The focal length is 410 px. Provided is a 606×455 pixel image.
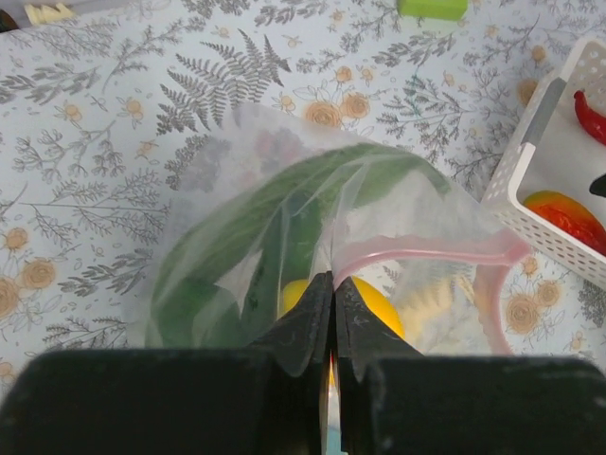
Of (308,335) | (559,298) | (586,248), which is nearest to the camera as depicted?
(308,335)

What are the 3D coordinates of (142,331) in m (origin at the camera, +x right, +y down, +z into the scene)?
(-0.153, 0.100, 0.404)

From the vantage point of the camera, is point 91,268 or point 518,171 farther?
point 91,268

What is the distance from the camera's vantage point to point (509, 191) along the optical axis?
1.209 feet

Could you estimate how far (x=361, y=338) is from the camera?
8.6cm

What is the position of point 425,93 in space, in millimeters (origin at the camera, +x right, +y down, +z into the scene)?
(143, -155, 462)

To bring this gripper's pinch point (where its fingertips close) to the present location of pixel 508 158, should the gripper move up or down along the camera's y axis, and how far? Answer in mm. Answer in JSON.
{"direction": "up", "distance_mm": 93}

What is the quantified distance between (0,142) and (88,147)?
7.8 centimetres

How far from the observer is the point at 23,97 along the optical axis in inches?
16.59

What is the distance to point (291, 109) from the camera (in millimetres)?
445

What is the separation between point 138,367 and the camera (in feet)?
0.112

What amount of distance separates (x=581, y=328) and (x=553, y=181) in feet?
0.580

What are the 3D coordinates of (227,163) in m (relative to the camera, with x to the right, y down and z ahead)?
(-0.077, -0.066, 0.432)

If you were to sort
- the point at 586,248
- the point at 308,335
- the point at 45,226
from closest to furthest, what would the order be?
1. the point at 308,335
2. the point at 586,248
3. the point at 45,226

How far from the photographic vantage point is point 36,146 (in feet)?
1.368

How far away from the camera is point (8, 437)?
3.1 cm

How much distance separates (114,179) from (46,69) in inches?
5.06

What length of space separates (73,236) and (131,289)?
0.075 meters

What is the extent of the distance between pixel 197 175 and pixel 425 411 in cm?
41.9

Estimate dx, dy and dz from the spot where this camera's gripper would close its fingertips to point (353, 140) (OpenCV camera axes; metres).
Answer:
(0.045, -0.116, 0.298)

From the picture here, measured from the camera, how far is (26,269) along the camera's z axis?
1.323ft

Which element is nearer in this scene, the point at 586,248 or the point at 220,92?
the point at 586,248

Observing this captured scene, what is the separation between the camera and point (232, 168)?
0.432 metres

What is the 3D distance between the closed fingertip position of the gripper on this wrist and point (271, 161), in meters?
0.304

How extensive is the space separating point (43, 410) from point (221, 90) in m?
0.442

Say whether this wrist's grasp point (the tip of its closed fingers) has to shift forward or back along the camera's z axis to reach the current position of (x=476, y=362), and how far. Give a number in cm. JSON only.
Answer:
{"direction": "back", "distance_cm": 11.6}

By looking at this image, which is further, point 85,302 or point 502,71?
point 502,71
